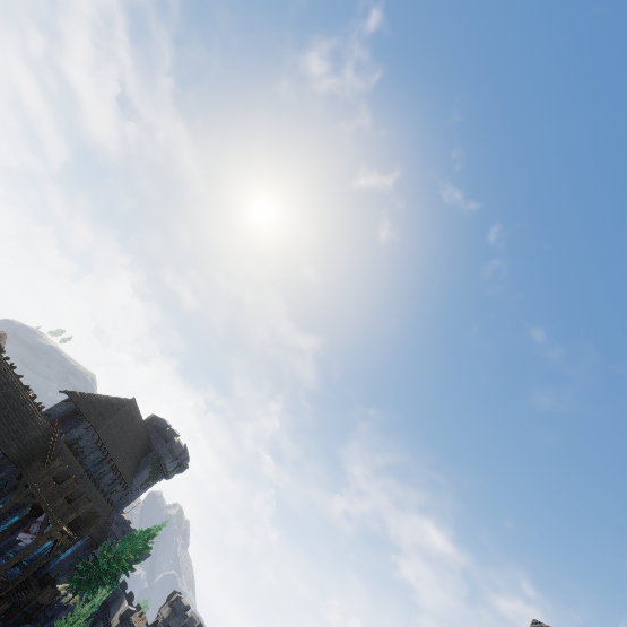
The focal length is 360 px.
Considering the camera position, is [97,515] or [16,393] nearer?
[97,515]

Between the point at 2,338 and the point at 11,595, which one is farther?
the point at 2,338

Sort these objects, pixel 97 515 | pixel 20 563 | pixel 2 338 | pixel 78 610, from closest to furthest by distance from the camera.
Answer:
pixel 97 515 → pixel 20 563 → pixel 78 610 → pixel 2 338

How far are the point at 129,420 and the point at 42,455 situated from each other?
13615mm

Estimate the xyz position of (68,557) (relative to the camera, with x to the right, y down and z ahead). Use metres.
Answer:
(-28.76, 28.81, 39.91)

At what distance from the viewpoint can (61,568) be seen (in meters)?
40.1

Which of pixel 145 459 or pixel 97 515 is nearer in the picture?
pixel 97 515

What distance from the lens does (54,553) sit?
25.6m

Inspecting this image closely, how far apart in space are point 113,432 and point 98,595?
3109 centimetres

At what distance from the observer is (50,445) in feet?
95.7

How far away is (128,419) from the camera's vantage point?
4278 cm

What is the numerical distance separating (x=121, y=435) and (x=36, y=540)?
18.5m

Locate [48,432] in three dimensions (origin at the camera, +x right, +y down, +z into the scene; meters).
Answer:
(-22.91, 10.40, 29.77)

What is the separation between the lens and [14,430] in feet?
89.1

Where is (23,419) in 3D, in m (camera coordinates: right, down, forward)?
(-23.95, 8.91, 28.42)

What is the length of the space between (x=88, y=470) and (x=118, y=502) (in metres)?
13.6

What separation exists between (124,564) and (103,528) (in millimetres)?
5110

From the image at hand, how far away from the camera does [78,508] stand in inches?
1001

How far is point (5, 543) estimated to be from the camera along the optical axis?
99.6 ft

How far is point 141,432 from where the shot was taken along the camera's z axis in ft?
156

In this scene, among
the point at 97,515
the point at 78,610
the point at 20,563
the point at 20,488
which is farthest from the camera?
the point at 78,610

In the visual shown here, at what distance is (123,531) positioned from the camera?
65761 mm

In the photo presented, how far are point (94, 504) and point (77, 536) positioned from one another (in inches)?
607
